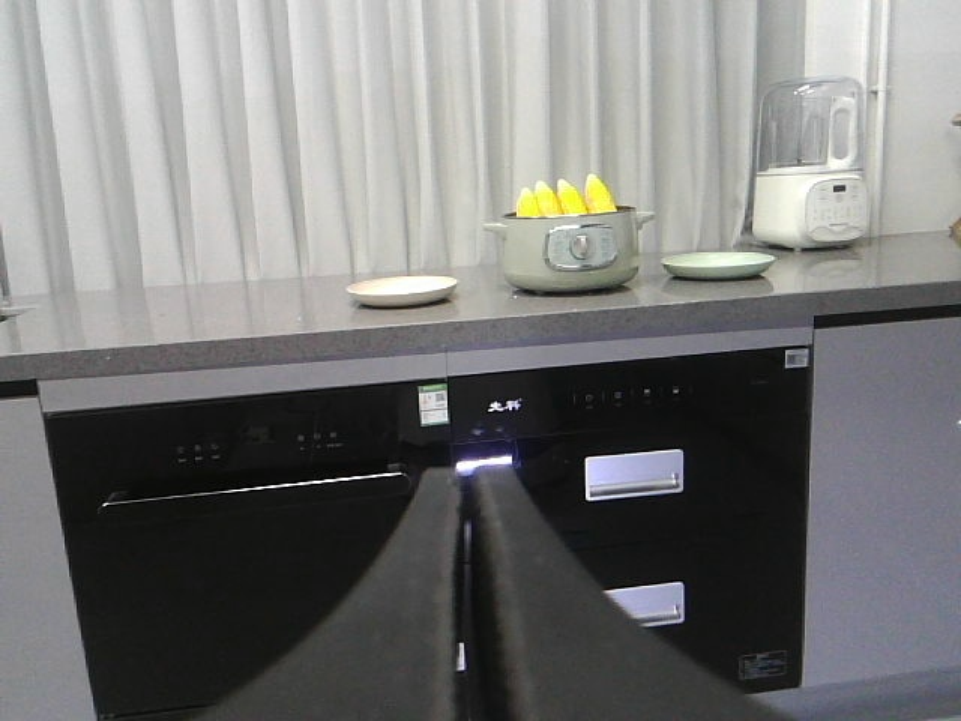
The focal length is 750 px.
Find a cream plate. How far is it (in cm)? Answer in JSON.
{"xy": [442, 286], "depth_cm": 132.5}
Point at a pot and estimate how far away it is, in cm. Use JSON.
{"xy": [562, 254], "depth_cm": 129.9}
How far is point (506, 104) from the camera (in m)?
1.775
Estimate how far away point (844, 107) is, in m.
1.623
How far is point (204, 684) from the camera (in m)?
1.189
